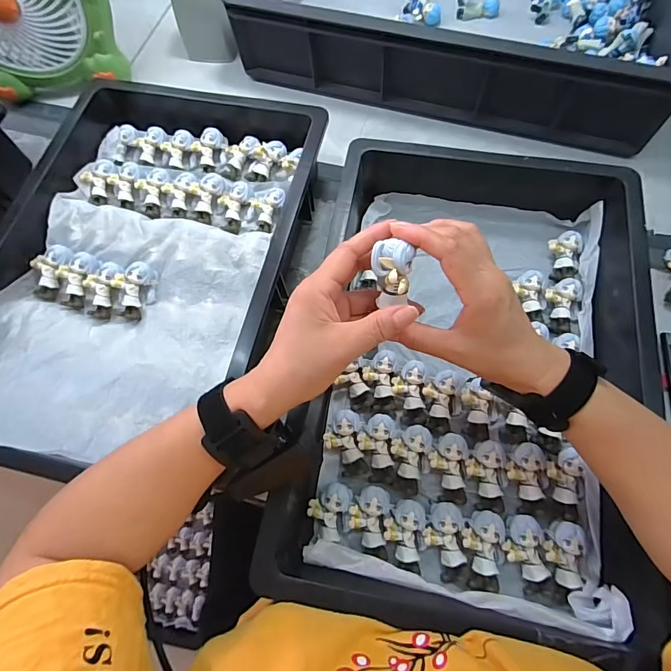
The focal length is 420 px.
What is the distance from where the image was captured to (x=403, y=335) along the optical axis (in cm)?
30.1

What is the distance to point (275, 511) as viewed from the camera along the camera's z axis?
34.6 centimetres

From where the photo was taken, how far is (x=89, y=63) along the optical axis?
609 mm

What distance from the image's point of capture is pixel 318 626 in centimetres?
28.7

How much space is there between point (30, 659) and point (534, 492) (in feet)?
1.25

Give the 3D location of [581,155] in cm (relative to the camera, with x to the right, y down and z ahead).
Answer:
(34.4, -25.2, 55.7)

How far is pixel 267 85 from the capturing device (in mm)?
650

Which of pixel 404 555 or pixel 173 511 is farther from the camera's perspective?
pixel 404 555

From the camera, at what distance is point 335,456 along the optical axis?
0.43 metres

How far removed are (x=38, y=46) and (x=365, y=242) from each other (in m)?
0.71

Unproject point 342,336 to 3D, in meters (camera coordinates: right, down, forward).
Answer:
(0.006, 0.000, 0.273)

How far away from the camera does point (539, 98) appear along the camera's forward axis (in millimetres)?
510

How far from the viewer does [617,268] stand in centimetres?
42.1

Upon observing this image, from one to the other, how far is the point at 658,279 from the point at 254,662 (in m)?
0.56

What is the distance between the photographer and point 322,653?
0.27m

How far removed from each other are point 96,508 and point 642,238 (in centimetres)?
52.7

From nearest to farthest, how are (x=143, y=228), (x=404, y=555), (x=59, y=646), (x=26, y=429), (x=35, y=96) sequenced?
1. (x=59, y=646)
2. (x=404, y=555)
3. (x=26, y=429)
4. (x=143, y=228)
5. (x=35, y=96)

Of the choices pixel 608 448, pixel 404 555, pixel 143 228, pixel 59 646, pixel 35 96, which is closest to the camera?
pixel 59 646

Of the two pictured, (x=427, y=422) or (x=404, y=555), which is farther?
(x=427, y=422)

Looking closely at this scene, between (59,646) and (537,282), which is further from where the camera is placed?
(537,282)

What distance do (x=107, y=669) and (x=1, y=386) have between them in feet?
1.09

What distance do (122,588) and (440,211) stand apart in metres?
0.48

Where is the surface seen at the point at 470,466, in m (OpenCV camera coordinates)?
(0.132, 0.125, 0.405)
